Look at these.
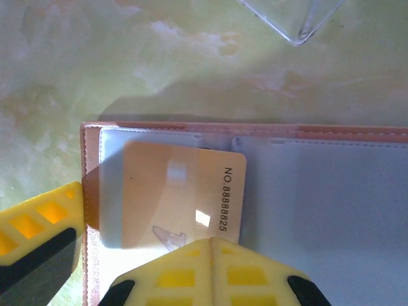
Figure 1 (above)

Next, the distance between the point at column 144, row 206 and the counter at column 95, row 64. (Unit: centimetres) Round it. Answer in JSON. {"answer_cm": 7}
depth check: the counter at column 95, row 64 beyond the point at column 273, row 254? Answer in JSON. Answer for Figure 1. {"answer": true}
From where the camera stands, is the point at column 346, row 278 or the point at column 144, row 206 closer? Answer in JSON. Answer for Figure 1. {"answer": "point at column 346, row 278"}
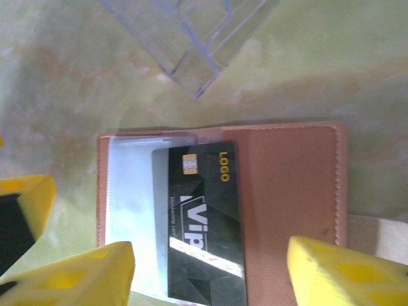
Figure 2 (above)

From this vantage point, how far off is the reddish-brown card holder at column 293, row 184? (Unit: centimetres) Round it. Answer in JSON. {"answer_cm": 12}
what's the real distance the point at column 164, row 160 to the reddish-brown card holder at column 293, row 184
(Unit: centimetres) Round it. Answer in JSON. {"answer_cm": 7}
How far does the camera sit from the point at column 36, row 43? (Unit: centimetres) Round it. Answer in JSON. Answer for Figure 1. {"answer_cm": 13}
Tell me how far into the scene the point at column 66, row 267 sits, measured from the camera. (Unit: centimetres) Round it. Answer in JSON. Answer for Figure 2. {"answer_cm": 7}
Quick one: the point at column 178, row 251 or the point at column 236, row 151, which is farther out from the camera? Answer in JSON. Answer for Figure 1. {"answer": "point at column 236, row 151"}
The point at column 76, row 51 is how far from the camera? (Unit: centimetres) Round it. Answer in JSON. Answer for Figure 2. {"answer_cm": 21}
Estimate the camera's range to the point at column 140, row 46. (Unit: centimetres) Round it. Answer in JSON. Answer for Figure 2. {"answer_cm": 18}
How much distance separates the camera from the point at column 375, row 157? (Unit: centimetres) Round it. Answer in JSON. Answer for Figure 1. {"answer_cm": 9}
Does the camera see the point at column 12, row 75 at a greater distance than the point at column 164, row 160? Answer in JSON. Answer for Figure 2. {"answer": true}
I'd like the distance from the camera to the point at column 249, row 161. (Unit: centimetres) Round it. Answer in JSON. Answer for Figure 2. {"answer_cm": 13}
